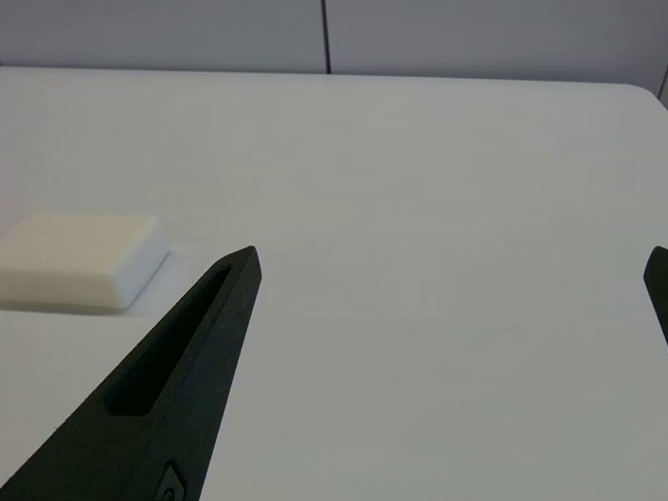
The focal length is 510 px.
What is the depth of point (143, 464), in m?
0.075
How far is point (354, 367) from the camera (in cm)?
29.2
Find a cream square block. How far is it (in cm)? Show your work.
Pixel: (69, 259)
Edges: (68, 311), (71, 213)
Size in the image = √((71 - 68)² + (311 - 213)²) = 98 px
Actual size ≈ 6.6 cm
Distance from the camera = focal length × actual size / size in the image = 510 × 6.6 / 98 = 34.3 cm
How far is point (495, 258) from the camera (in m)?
0.356
